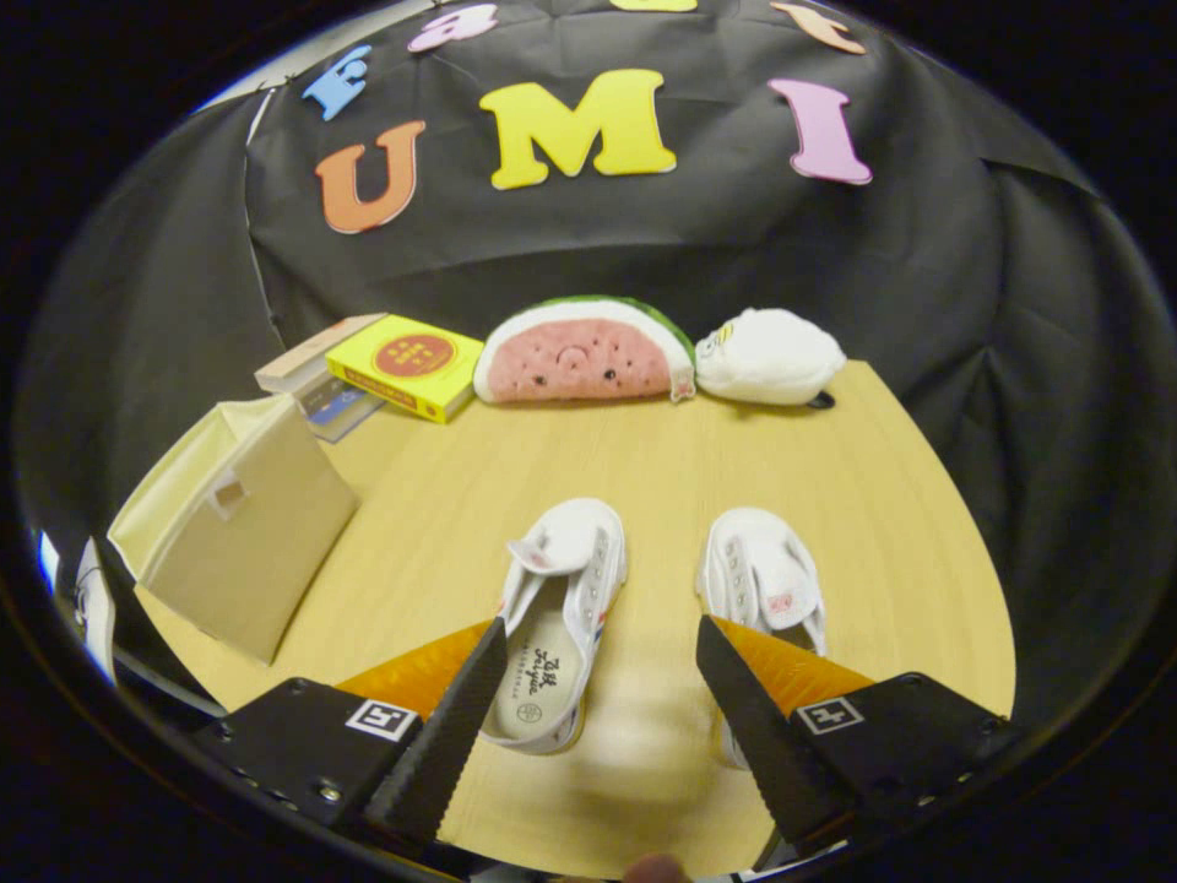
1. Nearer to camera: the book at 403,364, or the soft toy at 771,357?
The soft toy
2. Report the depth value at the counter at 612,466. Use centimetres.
43.3 cm
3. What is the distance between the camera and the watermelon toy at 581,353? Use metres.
0.486 m
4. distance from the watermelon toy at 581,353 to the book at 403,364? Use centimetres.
28.8 cm
